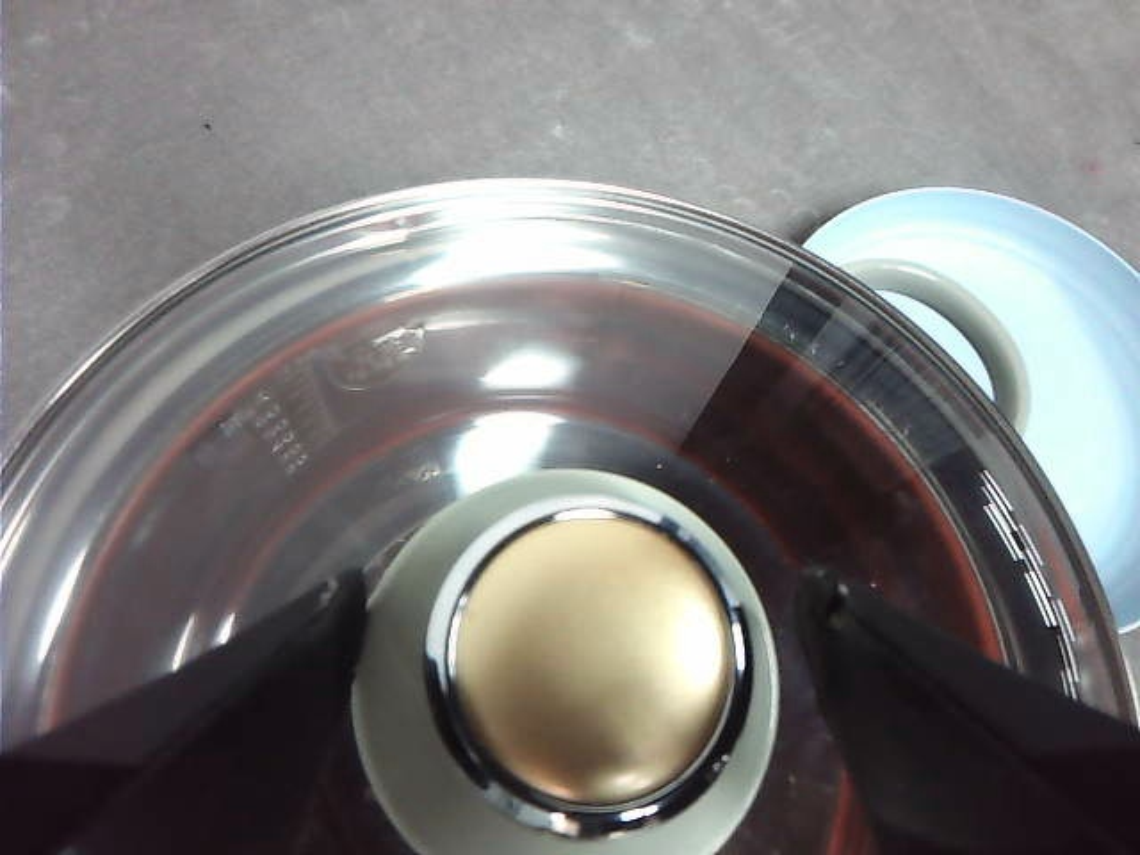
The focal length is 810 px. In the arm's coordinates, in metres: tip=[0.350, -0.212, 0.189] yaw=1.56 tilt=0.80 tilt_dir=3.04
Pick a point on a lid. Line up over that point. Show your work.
Lid: pixel (398, 355)
Spot straight below the gripper: (583, 592)
Error right in the image ≈ -0.043 m
Error up in the image ≈ 0.074 m
Image right, in the arm's axes = (cos(yaw), sin(yaw)) = (cos(1.56), sin(1.56)) = (0.011, 1.000)
Image up, in the arm's axes = (-sin(yaw), cos(yaw)) = (-1.000, 0.011)
Move = error right · image right + error up · image up = -0.043 · (0.011, 1.000) + 0.074 · (-1.000, 0.011) = (-0.074, -0.042) m
New position = tip + move = (0.350, -0.212) + (-0.074, -0.042) = (0.276, -0.254) m
Distance to move = √((-0.074)² + (-0.042)²) = 0.085 m
Lined up before moving (within 0.02 m)? 0.085 ≥ 0.02, so no
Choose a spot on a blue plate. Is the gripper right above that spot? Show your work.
Blue plate: pixel (1016, 289)
Spot straight below the gripper: (583, 592)
Error right in the image ≈ 0.221 m
Error up in the image ≈ 0.189 m
Image right, in the arm's axes = (cos(yaw), sin(yaw)) = (cos(1.56), sin(1.56)) = (0.011, 1.000)
Image up, in the arm's axes = (-sin(yaw), cos(yaw)) = (-1.000, 0.011)
Move = error right · image right + error up · image up = 0.221 · (0.011, 1.000) + 0.189 · (-1.000, 0.011) = (-0.187, 0.223) m
New position = tip + move = (0.350, -0.212) + (-0.187, 0.223) = (0.163, 0.011) m
Distance to move = √((-0.187)² + 0.223²) = 0.291 m
Lined up (within 0.02 m)? 0.291 ≥ 0.02, so no
